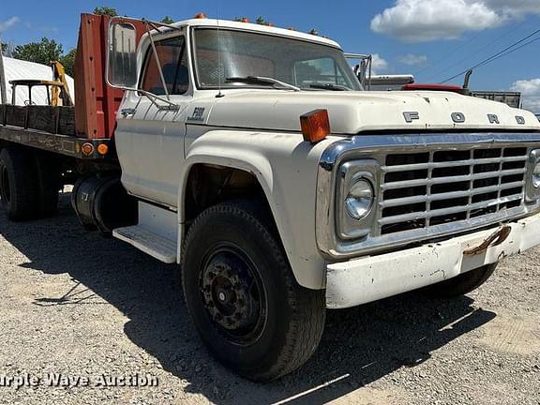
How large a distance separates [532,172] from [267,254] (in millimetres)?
2048

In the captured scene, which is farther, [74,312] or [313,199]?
[74,312]

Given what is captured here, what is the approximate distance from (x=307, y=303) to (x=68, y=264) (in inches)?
138

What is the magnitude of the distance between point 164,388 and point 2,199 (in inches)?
231

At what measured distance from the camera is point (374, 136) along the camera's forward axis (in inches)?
103

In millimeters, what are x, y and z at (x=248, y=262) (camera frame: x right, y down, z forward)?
(-120, 344, 2982)

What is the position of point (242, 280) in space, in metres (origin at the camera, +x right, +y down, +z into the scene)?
(-0.16, 0.45, 3.00)

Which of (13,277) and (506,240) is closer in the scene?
(506,240)

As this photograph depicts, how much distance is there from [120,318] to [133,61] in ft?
6.54

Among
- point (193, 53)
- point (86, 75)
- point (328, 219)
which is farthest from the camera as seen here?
point (86, 75)

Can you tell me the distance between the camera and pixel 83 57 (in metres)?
4.95

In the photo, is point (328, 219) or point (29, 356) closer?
point (328, 219)

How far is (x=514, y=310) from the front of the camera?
4.30 meters

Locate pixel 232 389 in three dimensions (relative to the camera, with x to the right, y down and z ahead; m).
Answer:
(-0.22, 1.08, 3.03)

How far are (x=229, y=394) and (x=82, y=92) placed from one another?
335 cm

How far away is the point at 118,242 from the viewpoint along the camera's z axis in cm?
631

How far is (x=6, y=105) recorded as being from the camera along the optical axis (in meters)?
7.53

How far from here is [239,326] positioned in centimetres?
310

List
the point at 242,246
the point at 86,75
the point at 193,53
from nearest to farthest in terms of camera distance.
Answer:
the point at 242,246 < the point at 193,53 < the point at 86,75

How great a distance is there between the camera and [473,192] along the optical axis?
308cm

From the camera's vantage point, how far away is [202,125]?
3540 mm

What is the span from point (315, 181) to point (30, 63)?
33844 mm

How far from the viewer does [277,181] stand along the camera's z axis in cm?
268
